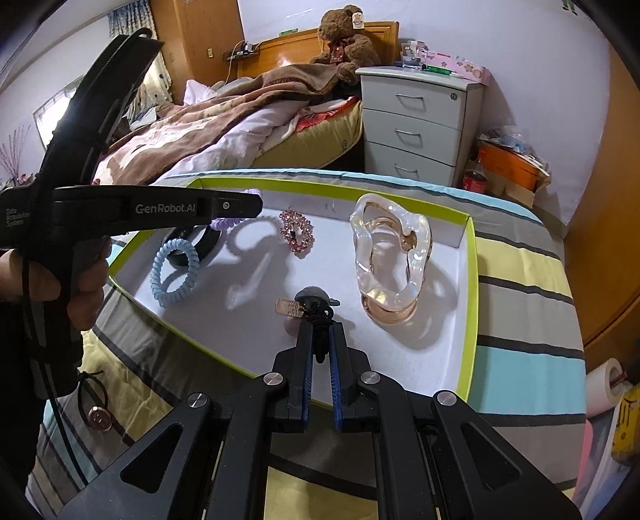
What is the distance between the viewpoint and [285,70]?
0.804 metres

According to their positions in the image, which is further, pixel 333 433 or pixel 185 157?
pixel 185 157

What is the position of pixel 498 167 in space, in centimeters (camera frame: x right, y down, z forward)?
(72.4, -40.7, 73.1)

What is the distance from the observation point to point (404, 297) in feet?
0.401

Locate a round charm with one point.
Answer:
[96,416]

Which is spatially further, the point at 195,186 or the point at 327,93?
the point at 327,93

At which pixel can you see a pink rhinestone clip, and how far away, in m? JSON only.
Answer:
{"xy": [297, 233], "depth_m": 0.202}

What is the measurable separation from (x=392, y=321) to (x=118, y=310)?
9.34 inches

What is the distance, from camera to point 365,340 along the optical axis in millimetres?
141

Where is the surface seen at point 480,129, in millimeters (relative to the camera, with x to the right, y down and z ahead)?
(752, -643, 822)

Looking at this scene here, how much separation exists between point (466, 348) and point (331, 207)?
0.153m

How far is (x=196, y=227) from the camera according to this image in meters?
0.233

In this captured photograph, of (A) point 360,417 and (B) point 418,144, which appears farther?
(B) point 418,144

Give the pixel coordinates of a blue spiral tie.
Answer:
(174, 272)

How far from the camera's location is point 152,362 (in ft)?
0.466

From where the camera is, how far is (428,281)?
0.532 ft

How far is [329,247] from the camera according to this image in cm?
19.3

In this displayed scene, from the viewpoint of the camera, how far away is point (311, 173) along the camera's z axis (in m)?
0.274

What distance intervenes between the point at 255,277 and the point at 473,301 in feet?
0.487
